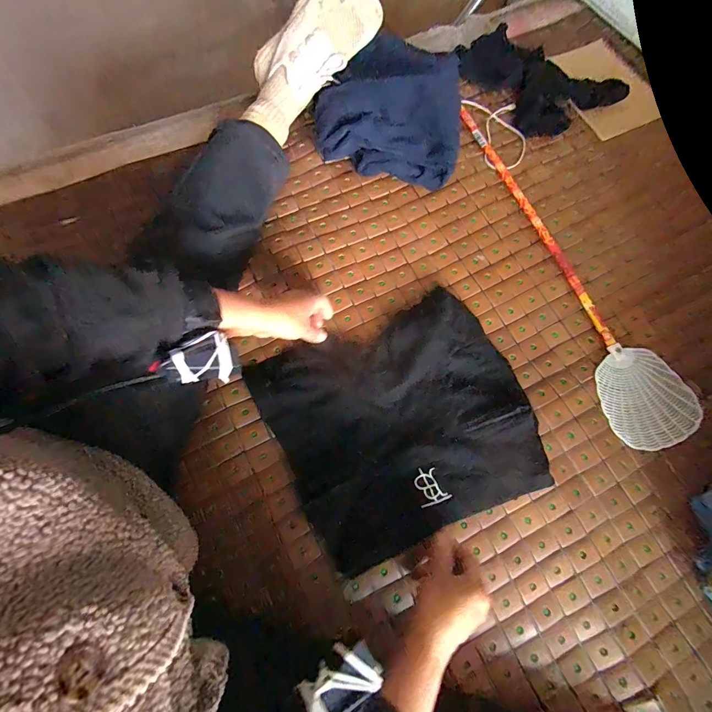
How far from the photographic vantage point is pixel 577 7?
0.774 meters

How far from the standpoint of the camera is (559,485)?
1.548 ft

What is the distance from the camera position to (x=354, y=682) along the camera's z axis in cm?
27.6

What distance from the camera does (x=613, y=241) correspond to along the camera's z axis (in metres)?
0.572

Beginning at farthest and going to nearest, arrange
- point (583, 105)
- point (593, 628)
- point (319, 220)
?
point (583, 105)
point (319, 220)
point (593, 628)

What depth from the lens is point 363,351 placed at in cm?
51.3

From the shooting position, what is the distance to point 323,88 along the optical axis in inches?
23.03

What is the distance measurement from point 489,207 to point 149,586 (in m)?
0.647

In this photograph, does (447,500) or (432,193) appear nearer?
(447,500)

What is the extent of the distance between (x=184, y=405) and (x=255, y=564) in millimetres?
220

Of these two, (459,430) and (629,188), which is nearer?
(459,430)

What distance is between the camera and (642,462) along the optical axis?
1.603 feet

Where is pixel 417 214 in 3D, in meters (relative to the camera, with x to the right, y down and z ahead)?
(0.102, -0.236, 0.603)

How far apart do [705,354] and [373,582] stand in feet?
1.879

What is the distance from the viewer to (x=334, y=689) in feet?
0.893

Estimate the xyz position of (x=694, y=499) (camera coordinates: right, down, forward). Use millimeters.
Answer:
(442, 188, 474)

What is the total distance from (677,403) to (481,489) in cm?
30.5

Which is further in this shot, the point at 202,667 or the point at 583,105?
the point at 583,105

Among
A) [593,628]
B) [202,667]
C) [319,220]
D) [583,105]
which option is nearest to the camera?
[202,667]

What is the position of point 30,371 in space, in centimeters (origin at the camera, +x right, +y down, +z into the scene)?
(-25.8, 1.2, 28.7)

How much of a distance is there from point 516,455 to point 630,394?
0.644ft

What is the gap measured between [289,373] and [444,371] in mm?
213

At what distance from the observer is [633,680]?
413mm
